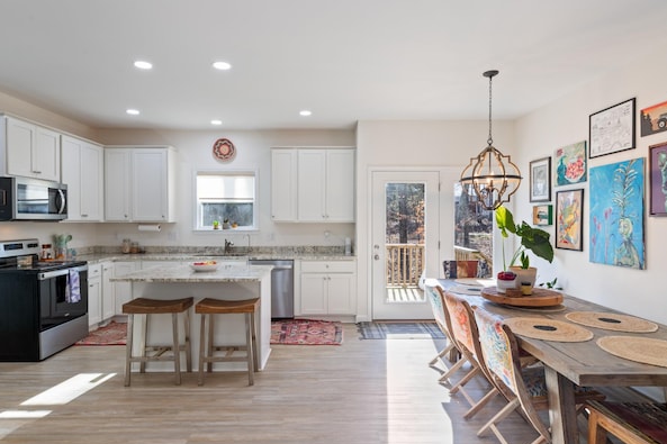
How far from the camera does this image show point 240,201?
571 cm

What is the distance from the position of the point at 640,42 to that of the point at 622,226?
1479mm

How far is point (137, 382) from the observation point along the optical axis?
3.19m

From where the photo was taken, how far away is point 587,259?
375 cm

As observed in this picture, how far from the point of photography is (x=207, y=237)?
223 inches

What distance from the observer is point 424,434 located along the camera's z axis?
2.50 metres

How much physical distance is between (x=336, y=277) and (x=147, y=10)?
3.73 metres

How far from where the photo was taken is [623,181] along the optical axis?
3.27 metres

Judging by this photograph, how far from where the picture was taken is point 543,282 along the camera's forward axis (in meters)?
4.52

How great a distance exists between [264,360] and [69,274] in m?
2.38

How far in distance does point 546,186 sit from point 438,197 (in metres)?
1.30

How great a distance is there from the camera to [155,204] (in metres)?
5.29

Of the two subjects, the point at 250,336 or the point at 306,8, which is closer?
the point at 306,8

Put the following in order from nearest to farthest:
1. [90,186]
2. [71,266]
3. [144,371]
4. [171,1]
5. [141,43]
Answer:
[171,1] < [141,43] < [144,371] < [71,266] < [90,186]

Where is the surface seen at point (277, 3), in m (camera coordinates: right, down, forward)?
(-0.36, -1.38, 2.33)

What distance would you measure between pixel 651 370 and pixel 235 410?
2528 millimetres

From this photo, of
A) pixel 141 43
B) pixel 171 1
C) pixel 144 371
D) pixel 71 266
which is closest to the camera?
pixel 171 1

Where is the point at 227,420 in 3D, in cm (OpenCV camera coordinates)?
(-76, 143, 262)

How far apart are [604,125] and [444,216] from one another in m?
2.11

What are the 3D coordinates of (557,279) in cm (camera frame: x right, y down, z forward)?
(254, 65, 427)

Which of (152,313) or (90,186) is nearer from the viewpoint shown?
(152,313)

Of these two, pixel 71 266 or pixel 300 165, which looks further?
pixel 300 165

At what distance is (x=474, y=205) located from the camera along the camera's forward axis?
5.22 m
